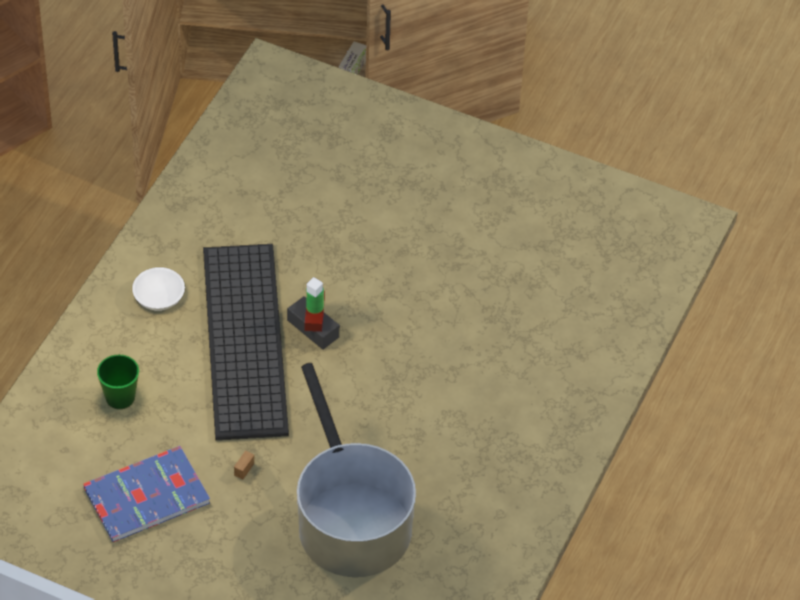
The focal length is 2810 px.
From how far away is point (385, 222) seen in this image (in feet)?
17.249

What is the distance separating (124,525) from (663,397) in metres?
1.576

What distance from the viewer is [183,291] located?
5104 mm

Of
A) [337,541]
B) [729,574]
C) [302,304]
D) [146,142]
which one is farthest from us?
[146,142]

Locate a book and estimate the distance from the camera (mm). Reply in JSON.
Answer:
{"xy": [146, 493], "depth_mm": 4843}

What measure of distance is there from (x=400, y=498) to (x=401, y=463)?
0.316 feet

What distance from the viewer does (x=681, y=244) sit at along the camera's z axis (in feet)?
17.201

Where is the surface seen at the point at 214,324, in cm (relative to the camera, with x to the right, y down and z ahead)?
(-33.5, 4.4, 507.4)

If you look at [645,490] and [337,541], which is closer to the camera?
[337,541]

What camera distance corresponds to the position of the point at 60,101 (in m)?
6.464

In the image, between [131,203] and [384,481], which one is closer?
[384,481]

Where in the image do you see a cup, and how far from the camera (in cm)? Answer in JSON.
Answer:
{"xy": [118, 380], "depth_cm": 498.9}

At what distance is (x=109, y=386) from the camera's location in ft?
16.093

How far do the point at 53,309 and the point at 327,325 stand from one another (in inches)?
47.43

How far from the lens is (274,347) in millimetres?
5045

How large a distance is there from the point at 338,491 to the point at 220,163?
2.594ft

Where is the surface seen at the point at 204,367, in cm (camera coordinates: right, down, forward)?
(-35.0, 12.1, 503.4)

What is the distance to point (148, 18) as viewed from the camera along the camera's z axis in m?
6.016

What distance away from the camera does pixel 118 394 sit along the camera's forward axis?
4923 mm
